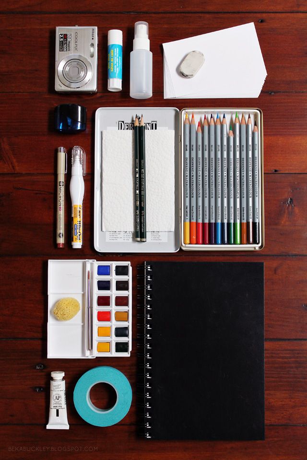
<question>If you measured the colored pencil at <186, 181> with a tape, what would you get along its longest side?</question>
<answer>About 0.174 m.</answer>
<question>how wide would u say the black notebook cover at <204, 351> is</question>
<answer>About 0.151 m.</answer>
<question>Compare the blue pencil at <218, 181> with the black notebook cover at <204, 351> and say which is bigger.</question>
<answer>The black notebook cover.</answer>
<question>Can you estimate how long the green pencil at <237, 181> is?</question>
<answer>About 0.173 m.</answer>
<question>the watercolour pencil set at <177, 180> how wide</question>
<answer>About 0.221 m.</answer>
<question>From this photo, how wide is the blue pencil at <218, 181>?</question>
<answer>About 0.008 m.</answer>
